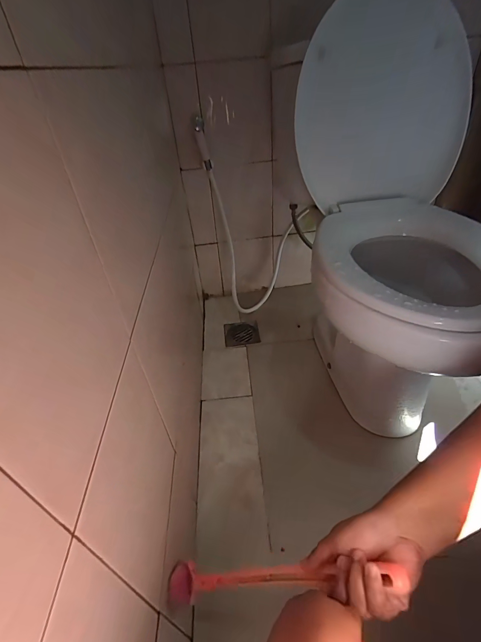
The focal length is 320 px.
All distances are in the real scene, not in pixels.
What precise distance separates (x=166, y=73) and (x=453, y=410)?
1.082 metres

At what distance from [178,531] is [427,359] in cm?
53.2

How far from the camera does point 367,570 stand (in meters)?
0.284

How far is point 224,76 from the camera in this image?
0.804 metres

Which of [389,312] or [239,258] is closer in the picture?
[389,312]

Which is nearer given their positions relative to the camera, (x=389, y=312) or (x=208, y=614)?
(x=389, y=312)

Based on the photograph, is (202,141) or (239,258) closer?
(202,141)

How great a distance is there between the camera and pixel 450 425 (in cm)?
79.8

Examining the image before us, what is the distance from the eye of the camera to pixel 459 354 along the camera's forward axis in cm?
44.5

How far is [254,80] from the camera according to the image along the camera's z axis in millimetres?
778

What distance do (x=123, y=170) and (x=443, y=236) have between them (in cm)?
77.8

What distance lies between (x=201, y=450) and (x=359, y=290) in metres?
0.498

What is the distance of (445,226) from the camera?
67.4 cm

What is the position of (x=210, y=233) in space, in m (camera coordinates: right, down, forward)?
(-0.104, -0.304, 1.114)

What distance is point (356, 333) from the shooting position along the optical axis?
0.526 meters

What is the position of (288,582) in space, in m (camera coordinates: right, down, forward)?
(0.054, 0.295, 0.362)

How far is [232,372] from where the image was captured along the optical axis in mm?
969

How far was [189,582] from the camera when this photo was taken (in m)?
0.431

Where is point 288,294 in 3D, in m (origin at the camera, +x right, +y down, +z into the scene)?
(0.185, -0.100, 1.226)

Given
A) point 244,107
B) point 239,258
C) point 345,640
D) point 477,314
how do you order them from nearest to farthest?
point 345,640
point 477,314
point 244,107
point 239,258

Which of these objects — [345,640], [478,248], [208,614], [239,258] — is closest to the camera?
[345,640]

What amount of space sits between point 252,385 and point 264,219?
59.1 centimetres

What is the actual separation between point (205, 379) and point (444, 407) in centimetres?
62.7
